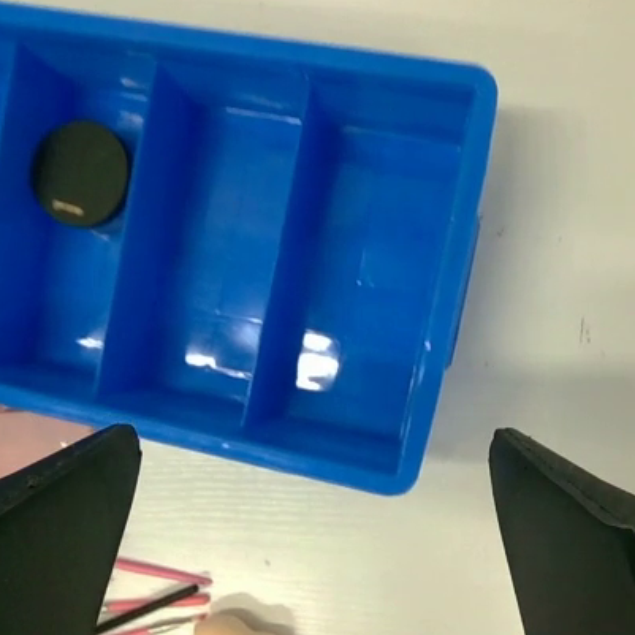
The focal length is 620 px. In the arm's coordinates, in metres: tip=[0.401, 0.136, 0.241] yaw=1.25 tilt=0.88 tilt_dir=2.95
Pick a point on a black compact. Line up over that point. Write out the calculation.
Black compact: pixel (81, 173)
Spot straight below the gripper: (388, 395)
Offset right in the picture ≈ -0.172 m
Offset up in the picture ≈ 0.128 m
Picture right, in the arm's axes = (cos(yaw), sin(yaw)) = (cos(1.25), sin(1.25)) = (0.315, 0.949)
Picture up, in the arm's axes = (-sin(yaw), cos(yaw)) = (-0.949, 0.315)
Move = offset right × picture right + offset up × picture up = -0.172 × (0.315, 0.949) + 0.128 × (-0.949, 0.315) = (-0.176, -0.123) m
Target = tip + move = (0.401, 0.136) + (-0.176, -0.123) = (0.225, 0.013) m
Distance to move = √((-0.176)² + (-0.123)²) = 0.215 m
Lined up before the move (within 0.02 m)? 0.215 ≥ 0.02, so no
